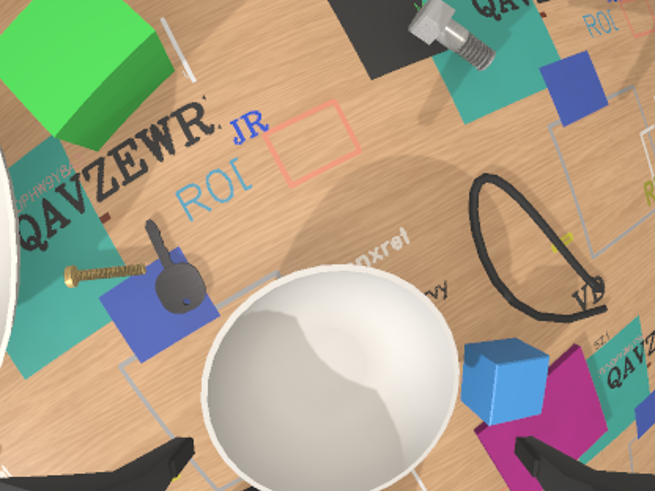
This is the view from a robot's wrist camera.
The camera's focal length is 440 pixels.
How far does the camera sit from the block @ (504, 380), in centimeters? 22 centimeters.
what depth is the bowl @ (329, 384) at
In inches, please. 9 inches.
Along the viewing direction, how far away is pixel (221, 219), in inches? 9 inches.
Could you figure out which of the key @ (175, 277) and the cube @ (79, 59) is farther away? The key.
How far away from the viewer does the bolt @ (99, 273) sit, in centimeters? 20 centimeters.
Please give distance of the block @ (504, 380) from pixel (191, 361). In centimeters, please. 17 centimeters.
